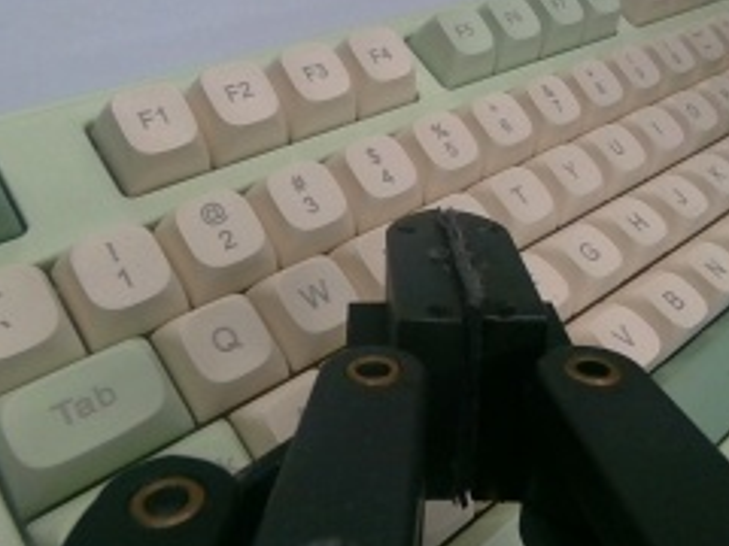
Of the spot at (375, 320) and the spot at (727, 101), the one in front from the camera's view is the spot at (375, 320).
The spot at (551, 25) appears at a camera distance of one hundred eighty-two millimetres.
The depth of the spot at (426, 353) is seventy-seven millimetres.
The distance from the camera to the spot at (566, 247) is one hundred forty-four millimetres.
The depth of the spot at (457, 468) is eighty millimetres.
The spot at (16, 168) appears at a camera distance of one hundred twenty-three millimetres.
